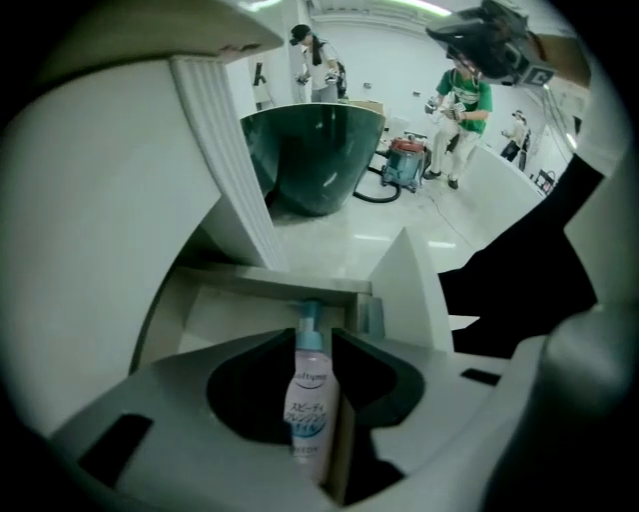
[request] Which is closest to the camera between the spot at (268, 339) and the spot at (390, 360)?
[reply] That would be the spot at (390, 360).
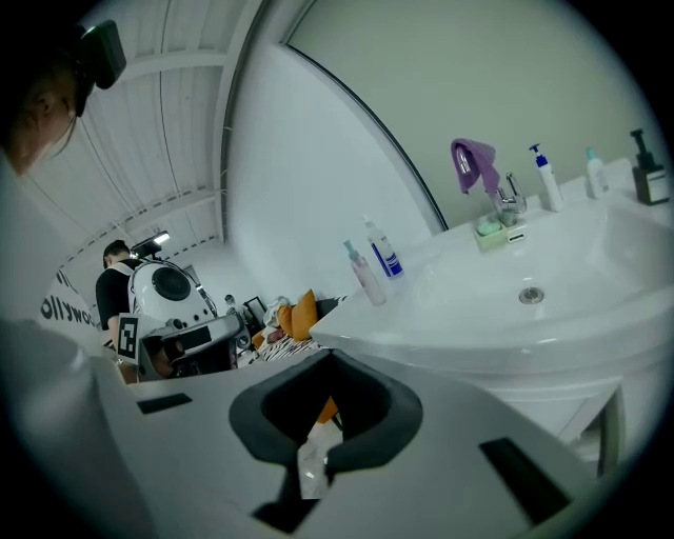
[request] Which is closest to the camera between the spot at (236, 164) and the spot at (451, 177)?
[reply] That would be the spot at (451, 177).
